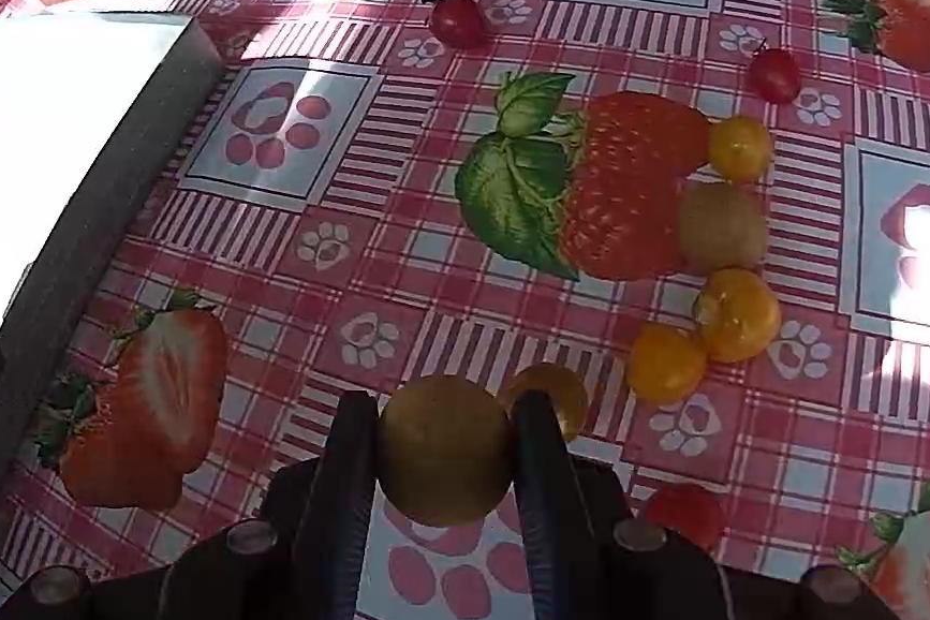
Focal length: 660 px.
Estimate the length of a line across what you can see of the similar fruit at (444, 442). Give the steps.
Real size ≈ 2.7 cm
Edges: (444, 373), (444, 528)
Size in the image = 528 - 373 = 155 px
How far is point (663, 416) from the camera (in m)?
0.17
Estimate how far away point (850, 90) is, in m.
0.20
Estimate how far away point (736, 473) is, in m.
0.15
